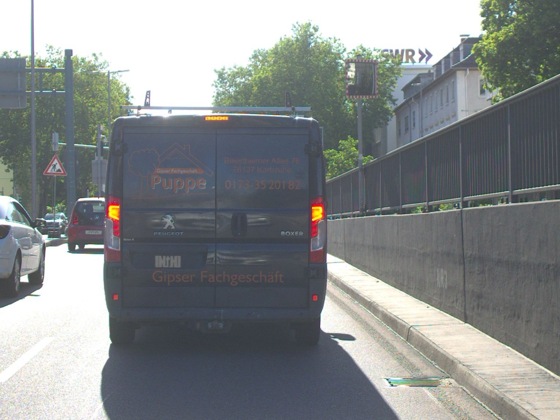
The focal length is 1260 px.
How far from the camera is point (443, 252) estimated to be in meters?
14.2

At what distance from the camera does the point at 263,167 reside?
1101 cm

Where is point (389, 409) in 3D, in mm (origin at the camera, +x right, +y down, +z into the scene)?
(766, 1393, 8837)

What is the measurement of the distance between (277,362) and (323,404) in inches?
84.2

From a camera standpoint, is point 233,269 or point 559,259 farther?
point 233,269

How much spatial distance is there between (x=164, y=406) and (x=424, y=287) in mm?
7458

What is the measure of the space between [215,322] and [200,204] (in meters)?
1.03

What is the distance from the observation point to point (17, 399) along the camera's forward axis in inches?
356

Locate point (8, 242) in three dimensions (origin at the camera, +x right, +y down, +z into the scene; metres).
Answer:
(-3.56, 0.42, 16.42)

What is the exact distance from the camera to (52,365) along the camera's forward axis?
1072 centimetres

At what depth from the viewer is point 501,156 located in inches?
500

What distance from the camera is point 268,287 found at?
36.2 ft

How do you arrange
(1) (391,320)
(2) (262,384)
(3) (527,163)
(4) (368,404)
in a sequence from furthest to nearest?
(1) (391,320) → (3) (527,163) → (2) (262,384) → (4) (368,404)

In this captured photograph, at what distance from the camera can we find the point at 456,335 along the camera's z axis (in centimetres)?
1176

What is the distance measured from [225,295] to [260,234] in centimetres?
61

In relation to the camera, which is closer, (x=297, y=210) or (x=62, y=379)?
(x=62, y=379)

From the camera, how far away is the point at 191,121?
10.9 m

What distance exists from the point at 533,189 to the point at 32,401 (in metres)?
4.97

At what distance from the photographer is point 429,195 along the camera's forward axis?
17.4 meters

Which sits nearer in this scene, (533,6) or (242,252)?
(242,252)

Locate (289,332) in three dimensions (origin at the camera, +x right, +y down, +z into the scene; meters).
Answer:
(0.09, 1.09, 11.20)

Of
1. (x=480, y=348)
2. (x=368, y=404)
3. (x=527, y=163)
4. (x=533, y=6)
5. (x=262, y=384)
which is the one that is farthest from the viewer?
(x=533, y=6)

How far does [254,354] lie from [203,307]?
0.82m
